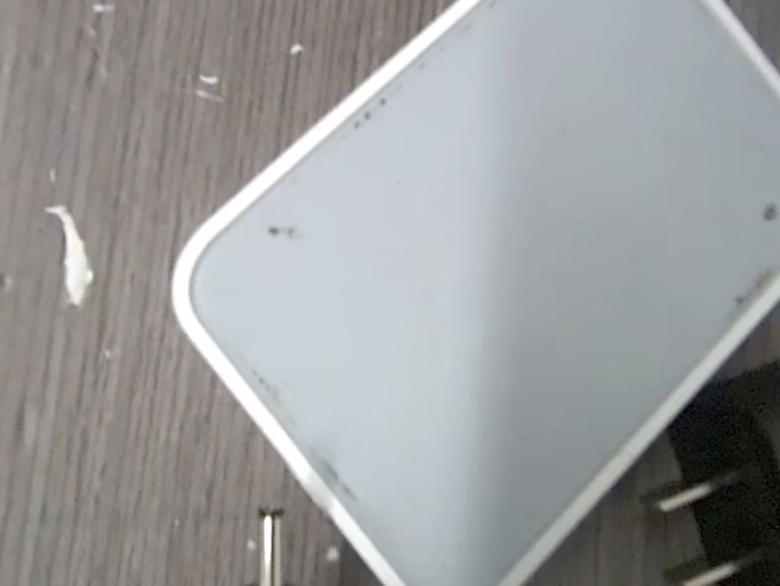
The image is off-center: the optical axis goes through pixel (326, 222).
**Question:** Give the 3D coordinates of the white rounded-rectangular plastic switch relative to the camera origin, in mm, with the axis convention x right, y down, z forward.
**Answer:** (33, 5, 131)

